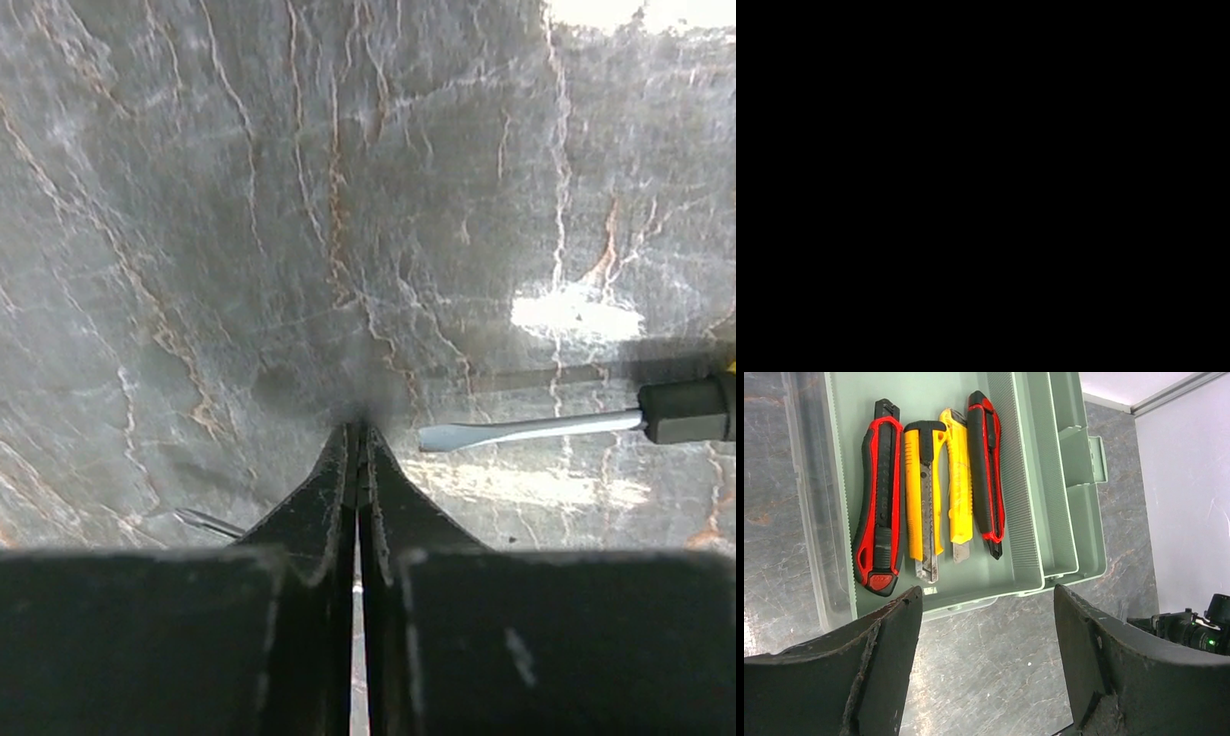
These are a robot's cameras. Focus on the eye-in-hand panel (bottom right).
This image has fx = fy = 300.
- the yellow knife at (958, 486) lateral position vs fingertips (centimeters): left: 2.8
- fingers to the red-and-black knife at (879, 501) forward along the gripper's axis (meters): 0.106
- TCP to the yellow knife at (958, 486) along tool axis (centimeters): 14.5
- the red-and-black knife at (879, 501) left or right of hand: left
